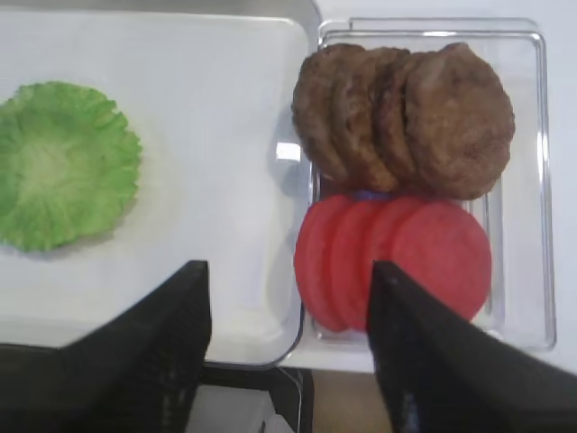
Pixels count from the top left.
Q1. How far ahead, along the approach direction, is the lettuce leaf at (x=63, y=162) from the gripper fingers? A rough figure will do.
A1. Roughly 180 mm ahead of the tips.

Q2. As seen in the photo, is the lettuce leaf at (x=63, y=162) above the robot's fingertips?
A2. Yes.

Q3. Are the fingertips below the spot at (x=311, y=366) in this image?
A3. No.

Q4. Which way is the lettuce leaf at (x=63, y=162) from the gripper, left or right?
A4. My answer: left.

